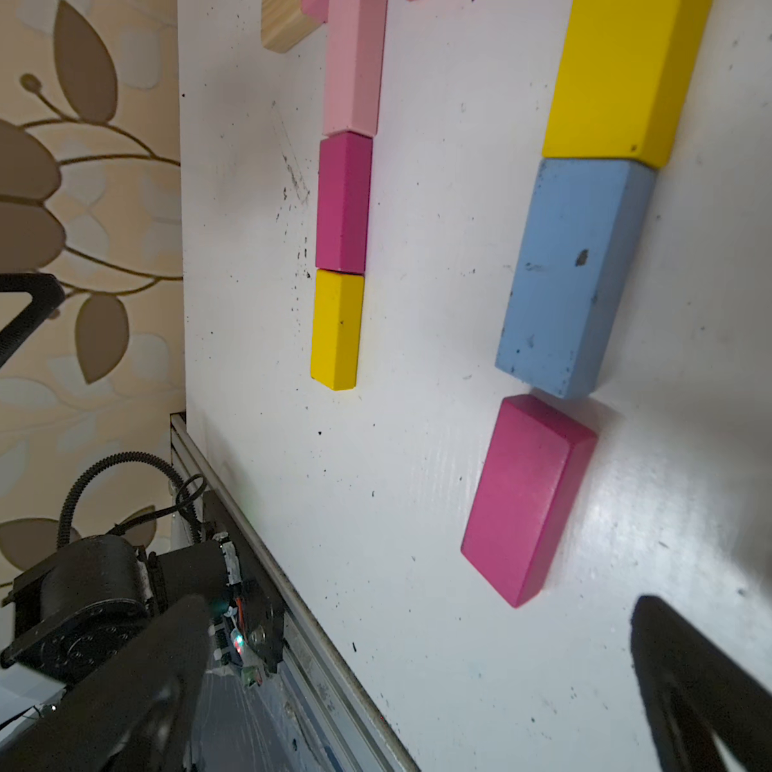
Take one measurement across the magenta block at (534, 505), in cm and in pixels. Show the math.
Actual span ≈ 3.0 cm
Edges: (478, 485), (568, 518)
Span in the image = sqrt((568 - 478)^2 + (518 - 485)^2) = 96 px
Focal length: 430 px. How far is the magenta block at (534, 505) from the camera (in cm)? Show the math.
Depth = focal length * actual span / span in the image = 430 * 3.0 / 96 = 13.4 cm
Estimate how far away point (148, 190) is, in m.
0.564
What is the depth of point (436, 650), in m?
0.194
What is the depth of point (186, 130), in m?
0.468
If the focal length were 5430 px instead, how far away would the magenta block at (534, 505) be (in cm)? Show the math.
Depth = focal length * actual span / span in the image = 5430 * 3.0 / 96 = 169.7 cm
